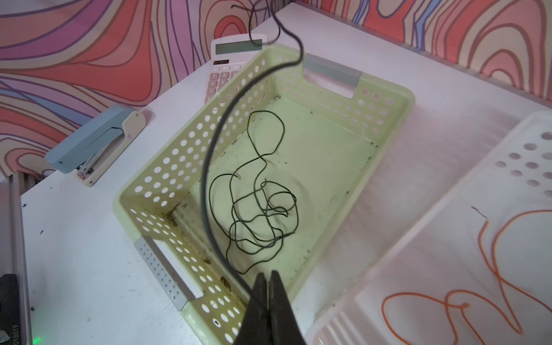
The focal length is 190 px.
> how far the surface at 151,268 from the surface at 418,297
264 millimetres
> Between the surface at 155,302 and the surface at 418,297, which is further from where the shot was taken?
the surface at 155,302
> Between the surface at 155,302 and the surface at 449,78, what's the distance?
528 millimetres
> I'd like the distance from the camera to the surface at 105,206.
318 millimetres
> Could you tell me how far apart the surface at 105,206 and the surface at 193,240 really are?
178 millimetres
